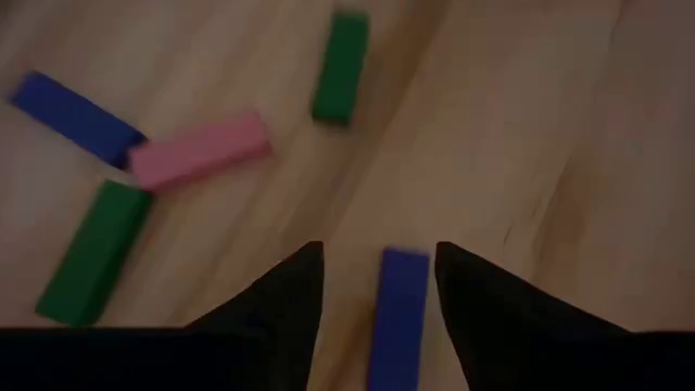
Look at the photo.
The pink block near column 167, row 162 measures 1.0 in across.
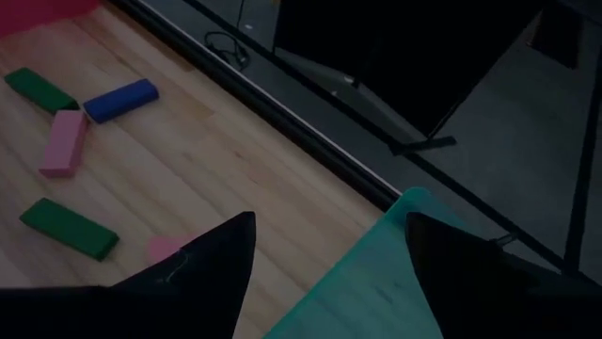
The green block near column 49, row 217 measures 1.0 in across.
